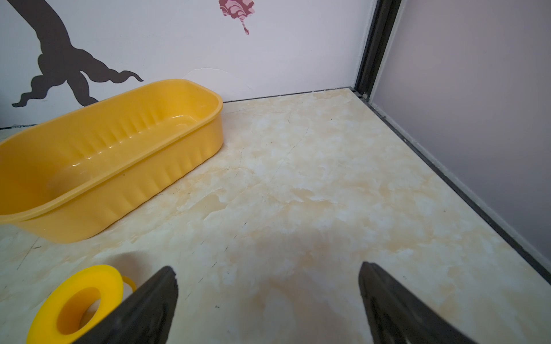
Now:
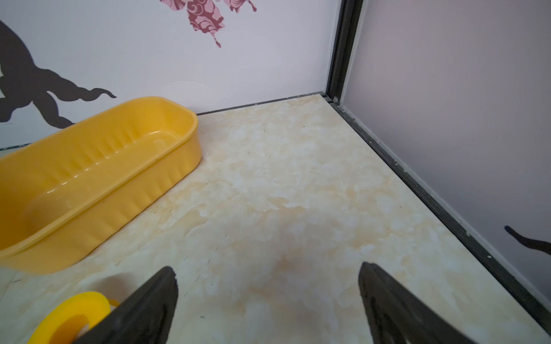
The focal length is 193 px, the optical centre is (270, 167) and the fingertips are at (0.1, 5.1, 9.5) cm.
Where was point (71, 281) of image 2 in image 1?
[88, 254]
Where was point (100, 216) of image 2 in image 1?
[119, 190]
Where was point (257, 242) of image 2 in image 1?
[278, 234]
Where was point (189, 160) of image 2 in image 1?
[210, 144]
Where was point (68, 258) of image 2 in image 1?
[86, 229]
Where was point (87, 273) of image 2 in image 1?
[103, 247]
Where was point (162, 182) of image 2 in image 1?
[183, 164]
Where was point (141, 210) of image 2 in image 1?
[160, 190]
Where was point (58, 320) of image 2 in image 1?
[70, 290]
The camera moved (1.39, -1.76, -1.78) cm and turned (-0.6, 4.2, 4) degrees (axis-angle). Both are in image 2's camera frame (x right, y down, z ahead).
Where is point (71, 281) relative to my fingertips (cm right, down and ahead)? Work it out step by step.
In image 1: (88, 254)
Lens distortion: small
With the camera's turn undone = (88, 254) rotated by (0.6, -4.2, -4) degrees = (67, 272)
Disparity in y = 272 - 281 = -9 px, too small to triangulate
Depth by eye ≈ 20.1 cm
Right of the camera ≈ -20.7 cm
Down from the camera ≈ 11.2 cm
Offset = (right, down, depth) - fingertips = (-20.7, 11.2, 20.1) - (0.1, 5.1, 9.5) = (-20.8, 6.1, 10.6) cm
Is that point where the fingertips would close? no
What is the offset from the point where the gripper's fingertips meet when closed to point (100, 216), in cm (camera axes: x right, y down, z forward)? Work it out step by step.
In image 1: (119, 190)
Lens distortion: small, but non-square pixels can throw off triangulation
Depth by eye ≈ 20.6 cm
Right of the camera ≈ -18.1 cm
Down from the camera ≈ 4.9 cm
Offset = (right, down, depth) - fingertips = (-18.1, 4.9, 20.6) - (0.1, 5.1, 9.5) = (-18.2, -0.2, 11.1) cm
Is that point where the fingertips would close? no
